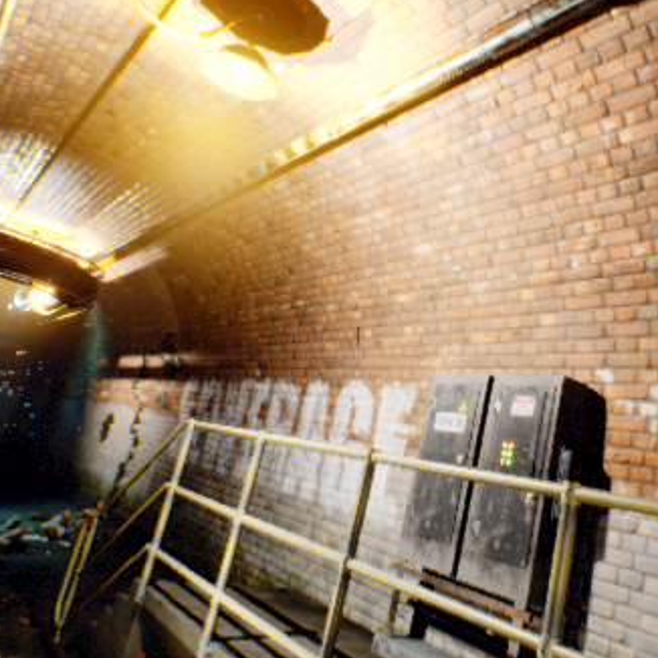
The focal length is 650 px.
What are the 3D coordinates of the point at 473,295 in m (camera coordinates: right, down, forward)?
(1.11, -0.25, 4.77)

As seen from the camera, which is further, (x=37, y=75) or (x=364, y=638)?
(x=37, y=75)

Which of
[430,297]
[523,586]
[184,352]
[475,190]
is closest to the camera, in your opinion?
[523,586]

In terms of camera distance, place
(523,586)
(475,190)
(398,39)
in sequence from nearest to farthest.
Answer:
(523,586), (398,39), (475,190)

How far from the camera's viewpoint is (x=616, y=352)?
144 inches

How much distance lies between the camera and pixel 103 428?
43.1 ft

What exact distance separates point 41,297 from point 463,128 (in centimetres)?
939

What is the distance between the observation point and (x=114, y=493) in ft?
37.5

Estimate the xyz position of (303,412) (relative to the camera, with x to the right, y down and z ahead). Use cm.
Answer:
(-20, 86, 686)

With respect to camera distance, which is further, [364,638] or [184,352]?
[184,352]

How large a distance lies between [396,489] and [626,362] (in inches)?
90.3

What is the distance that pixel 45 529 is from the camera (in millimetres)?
10703

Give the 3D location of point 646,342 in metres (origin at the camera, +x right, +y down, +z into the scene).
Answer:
(1.85, 0.08, 3.48)

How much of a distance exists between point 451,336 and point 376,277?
1.10 meters

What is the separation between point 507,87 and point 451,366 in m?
2.14

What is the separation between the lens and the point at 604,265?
12.2ft

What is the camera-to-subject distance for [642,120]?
3.23m

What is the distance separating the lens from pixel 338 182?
224 inches

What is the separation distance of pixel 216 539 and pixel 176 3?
5.60 m

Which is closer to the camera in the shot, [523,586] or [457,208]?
[523,586]

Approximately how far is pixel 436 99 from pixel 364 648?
374cm

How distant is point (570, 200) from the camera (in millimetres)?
3822

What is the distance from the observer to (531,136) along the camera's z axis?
3857 mm
